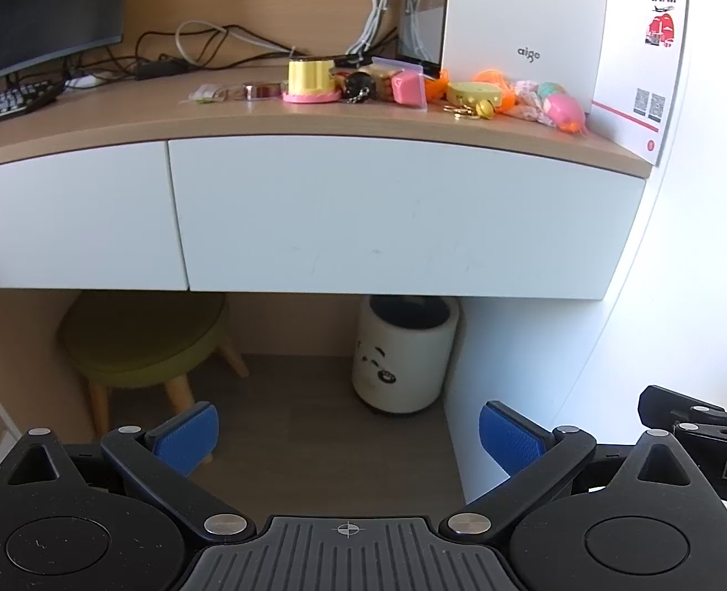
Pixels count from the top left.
The spot at [454, 66] has a depth from the camera of 42 cm.
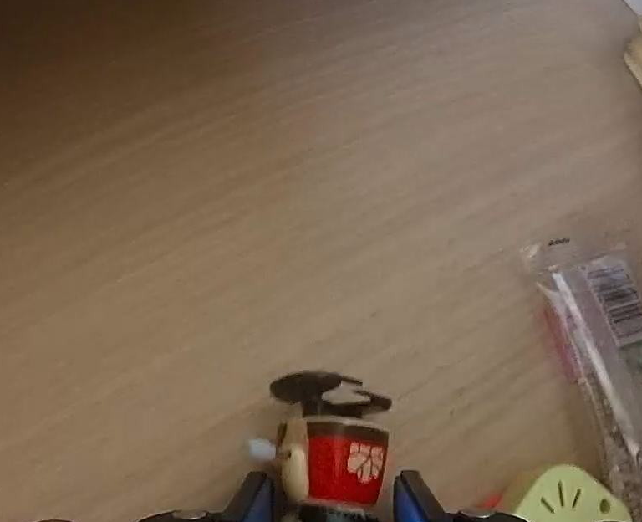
The spot at [277, 38] has a depth from the camera of 21 cm.
